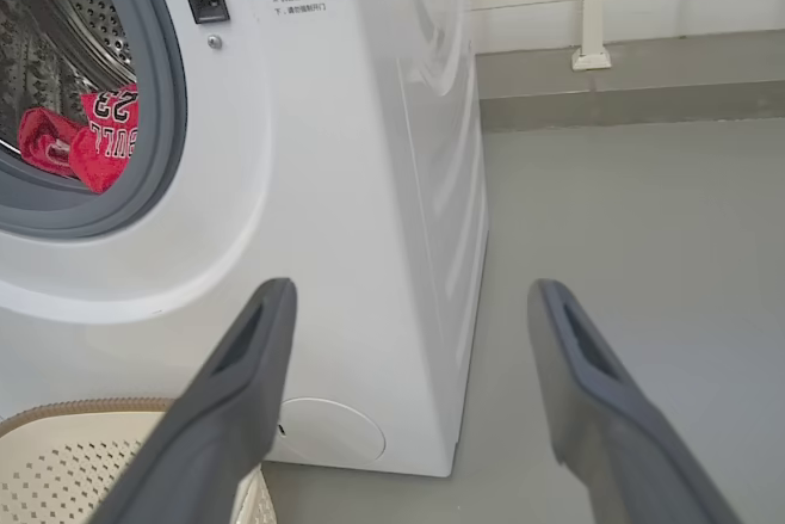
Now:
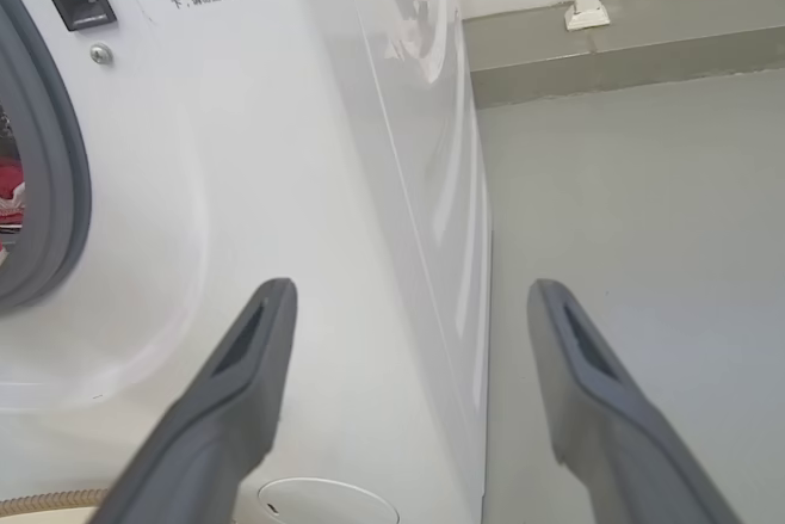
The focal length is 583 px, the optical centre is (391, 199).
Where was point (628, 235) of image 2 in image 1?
[606, 249]
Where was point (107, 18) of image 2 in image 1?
[224, 17]
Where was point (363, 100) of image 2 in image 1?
[392, 90]
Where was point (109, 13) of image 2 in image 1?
[225, 14]
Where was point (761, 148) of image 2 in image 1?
[734, 186]
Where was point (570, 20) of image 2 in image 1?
[576, 62]
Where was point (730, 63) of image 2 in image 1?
[716, 111]
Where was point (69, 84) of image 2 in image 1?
[186, 59]
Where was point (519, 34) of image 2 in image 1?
[530, 69]
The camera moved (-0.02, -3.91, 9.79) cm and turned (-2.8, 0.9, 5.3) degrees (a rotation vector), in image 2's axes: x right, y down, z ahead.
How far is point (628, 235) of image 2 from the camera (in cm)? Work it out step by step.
In image 1: (606, 249)
Lens distortion: small
Without the rotation = (606, 249) rotated by (2.8, -0.9, -5.3) degrees = (598, 201)
Parallax in y = 201 − 235 = -34 px
Pixels from centre = 201 − 199 = 2 px
Depth = (focal length × move down − pixels from centre × move ahead) / parallax = (583 × (-3.91) − 2 × 9.79) / (-34) = (-2279.53 − 19.58) / (-34) = -2299.11 / (-34) = 67.6 cm
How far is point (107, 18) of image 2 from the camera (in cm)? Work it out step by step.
In image 1: (224, 17)
Lens distortion: small
Without the rotation = (224, 17) rotated by (2.8, -0.9, -5.3) degrees = (193, 1)
Parallax in x = 193 − 107 = 86 px
Pixels from centre = 193 − 391 = -198 px
Depth = (focal length × move right − pixels from centre × move ahead) / parallax = (583 × (-0.02) − (-198) × 9.79) / 86 = (-11.66 − (-1938.42)) / 86 = 1926.76 / 86 = 22.4 cm
